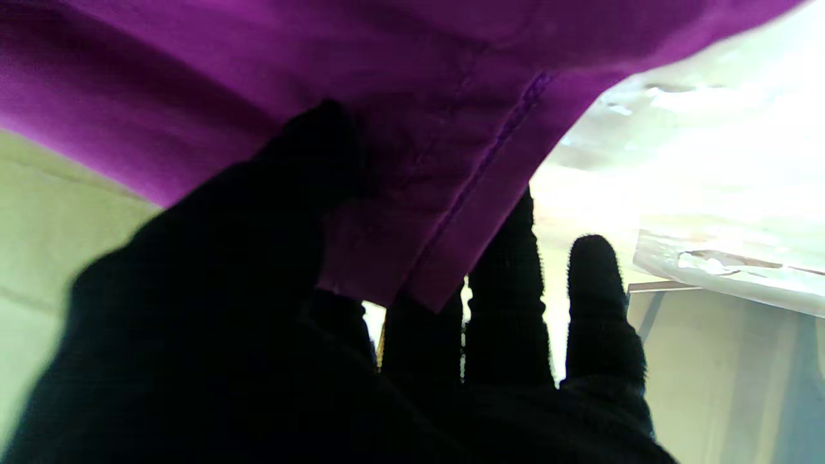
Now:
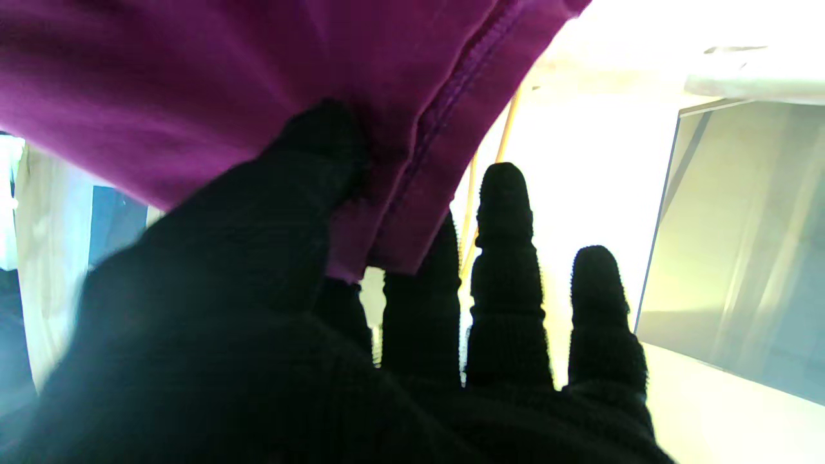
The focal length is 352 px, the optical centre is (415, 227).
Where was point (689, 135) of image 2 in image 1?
[638, 310]
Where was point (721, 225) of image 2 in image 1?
[677, 424]
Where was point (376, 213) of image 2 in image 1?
moved
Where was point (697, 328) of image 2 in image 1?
out of view
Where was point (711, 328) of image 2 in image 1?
out of view
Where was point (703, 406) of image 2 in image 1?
out of view
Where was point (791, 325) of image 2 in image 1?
out of view
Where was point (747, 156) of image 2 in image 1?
[700, 346]
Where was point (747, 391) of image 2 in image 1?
out of view
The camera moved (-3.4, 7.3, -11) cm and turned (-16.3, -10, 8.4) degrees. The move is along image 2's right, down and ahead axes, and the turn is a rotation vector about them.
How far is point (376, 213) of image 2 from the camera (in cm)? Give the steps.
Match in image 1: it moved, so can't triangulate
Estimated depth ≈ 11.2 cm
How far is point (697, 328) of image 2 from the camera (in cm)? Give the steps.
Match in image 1: out of view, so can't triangulate
Estimated depth ≈ 57.3 cm
